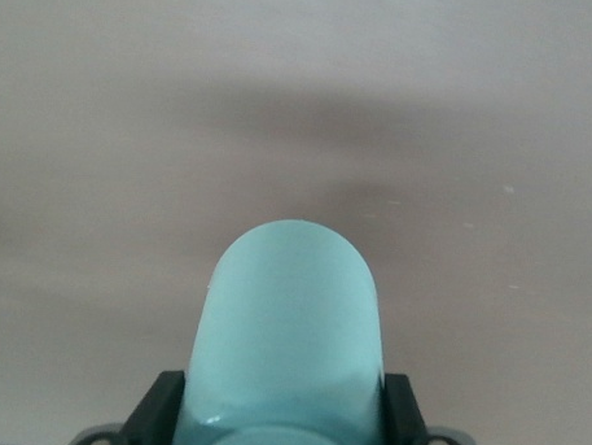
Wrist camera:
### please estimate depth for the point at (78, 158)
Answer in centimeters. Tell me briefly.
37.6 centimetres.

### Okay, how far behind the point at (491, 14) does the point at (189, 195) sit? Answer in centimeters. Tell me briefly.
That's about 5.7 centimetres.

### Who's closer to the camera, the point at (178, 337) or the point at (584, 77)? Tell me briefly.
Looks like the point at (584, 77).

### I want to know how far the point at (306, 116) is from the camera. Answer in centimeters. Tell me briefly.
Roughly 35.3 centimetres.

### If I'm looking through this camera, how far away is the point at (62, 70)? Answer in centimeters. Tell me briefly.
That's 35.5 centimetres.

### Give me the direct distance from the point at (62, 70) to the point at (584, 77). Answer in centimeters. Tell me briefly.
Around 36.1 centimetres.

